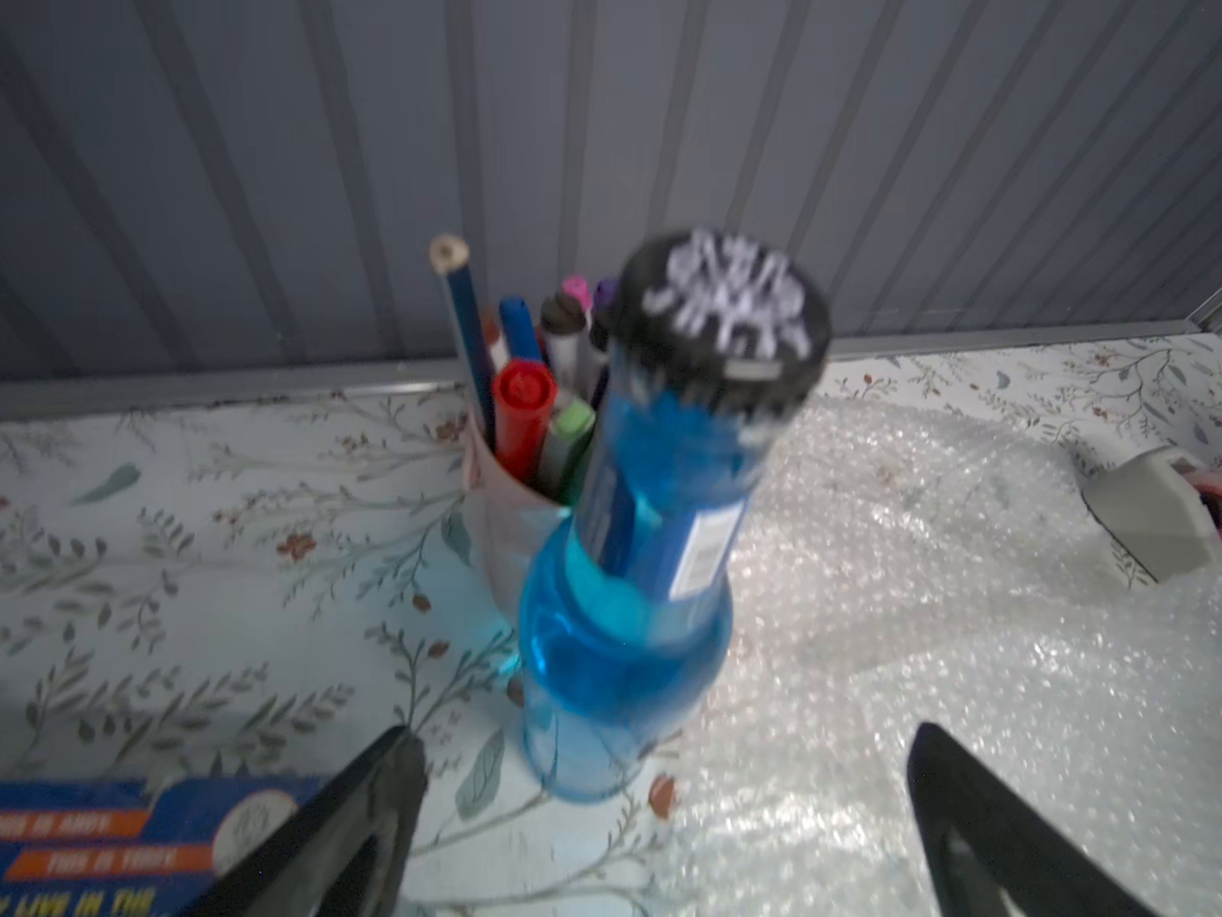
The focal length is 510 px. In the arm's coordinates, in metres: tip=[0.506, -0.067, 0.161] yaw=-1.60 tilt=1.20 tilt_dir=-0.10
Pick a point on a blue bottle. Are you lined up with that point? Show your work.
Blue bottle: at (719, 338)
Spot straight below the gripper: (596, 850)
Gap right in the picture ≈ -0.007 m, after correcting for the viewing angle (in raw pixels, the point is right of the landing spot)
Gap up in the picture ≈ 0.021 m
Picture right, in the arm's axes = (cos(yaw), sin(yaw)) = (cos(-1.60), sin(-1.60)) = (-0.029, -1.000)
Picture up, in the arm's axes = (-sin(yaw), cos(yaw)) = (1.000, -0.029)
Move = gap right × picture right + gap up × picture up = -0.007 × (-0.029, -1.000) + 0.021 × (1.000, -0.029) = (0.021, 0.006) m
Goal = tip + move = (0.506, -0.067) + (0.021, 0.006) = (0.527, -0.061) m
Distance to move = √(0.021² + 0.006²) = 0.022 m
Lined up (within 0.02 m)? 0.022 ≥ 0.02, so no
